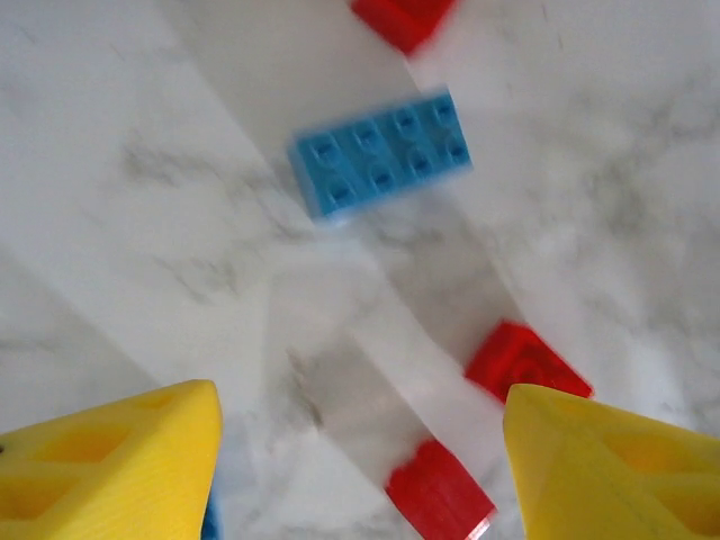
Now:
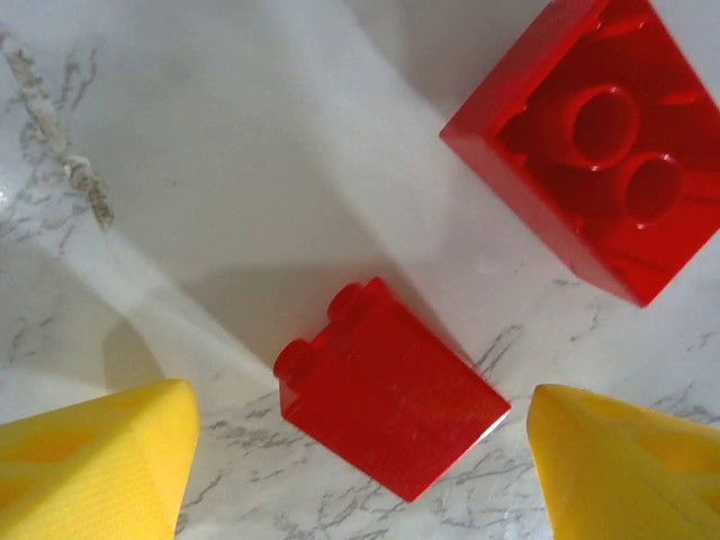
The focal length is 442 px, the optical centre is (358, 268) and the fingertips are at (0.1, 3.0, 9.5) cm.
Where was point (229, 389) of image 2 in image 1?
[360, 503]
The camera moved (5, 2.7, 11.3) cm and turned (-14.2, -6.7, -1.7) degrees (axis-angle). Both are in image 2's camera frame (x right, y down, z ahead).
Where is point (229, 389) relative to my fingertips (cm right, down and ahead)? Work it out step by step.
In image 1: (360, 503)
Lens distortion: small
Corrected for the turn = (360, 503) rotated by (14.2, 6.7, 1.7) degrees = (405, 378)
Disparity in x = 405 - 229 = 176 px
Pixels from centre = 405 - 358 = 47 px
Depth = (focal length * move right - pixels from centre * move ahead) / disparity = (442 * 5 - 47 * 11.3) / 176 = (2210 - 531.1) / 176 = 1678.9 / 176 = 9.5 cm
Right of the camera = (x - centre x) * depth / focal length = (229 - 358) * 9.5 / 442 = -2.8 cm
Down from the camera = (y - centre y) * depth / focal length = (389 - 268) * 9.5 / 442 = 2.6 cm
From the fingertips = (right, down, depth) - fingertips = (-2.8, 2.6, 9.5) - (0.1, 3.0, 9.5) = (-2.9, -0.4, 0.0) cm
Between the fingers? maybe
